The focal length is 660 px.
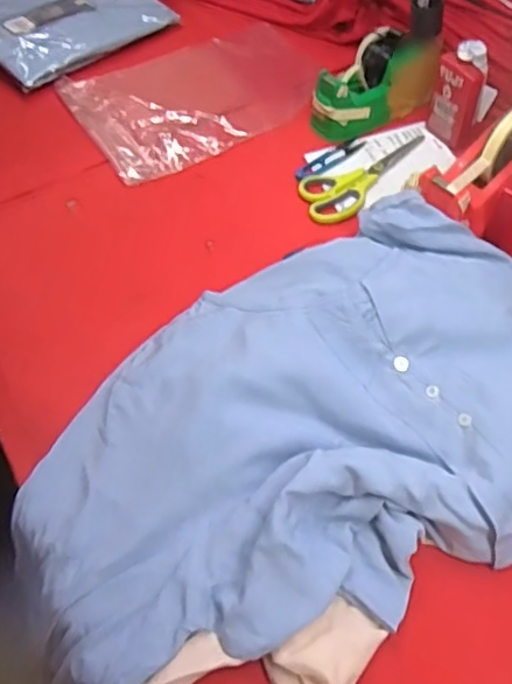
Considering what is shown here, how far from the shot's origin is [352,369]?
1.828 feet

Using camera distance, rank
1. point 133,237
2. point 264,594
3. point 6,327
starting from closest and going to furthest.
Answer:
point 264,594
point 6,327
point 133,237

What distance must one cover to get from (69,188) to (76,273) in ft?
0.458

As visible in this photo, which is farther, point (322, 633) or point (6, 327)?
point (6, 327)

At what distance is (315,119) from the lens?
0.795 meters

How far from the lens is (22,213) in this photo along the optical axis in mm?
724

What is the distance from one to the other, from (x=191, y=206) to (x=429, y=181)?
0.890 ft

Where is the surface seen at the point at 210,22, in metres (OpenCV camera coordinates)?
(-0.068, -0.474, 0.952)

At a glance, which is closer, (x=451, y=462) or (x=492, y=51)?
(x=451, y=462)

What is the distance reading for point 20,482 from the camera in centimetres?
56.2

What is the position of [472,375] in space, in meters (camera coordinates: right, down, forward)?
(0.178, 0.027, 0.531)

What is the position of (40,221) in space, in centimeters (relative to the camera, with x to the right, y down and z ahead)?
(-23.1, -13.1, 71.8)

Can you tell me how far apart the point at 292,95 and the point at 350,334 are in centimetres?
41.2

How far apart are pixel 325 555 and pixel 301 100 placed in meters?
0.574

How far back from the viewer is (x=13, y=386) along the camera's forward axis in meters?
0.625

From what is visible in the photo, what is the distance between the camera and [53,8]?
938 millimetres

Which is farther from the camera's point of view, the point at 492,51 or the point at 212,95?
the point at 212,95

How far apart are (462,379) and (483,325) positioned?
56 mm

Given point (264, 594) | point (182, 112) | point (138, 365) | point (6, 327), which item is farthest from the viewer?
point (182, 112)

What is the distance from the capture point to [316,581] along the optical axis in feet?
1.534

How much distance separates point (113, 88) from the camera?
0.869 metres

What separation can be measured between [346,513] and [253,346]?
0.517 ft

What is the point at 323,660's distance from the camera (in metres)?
0.455
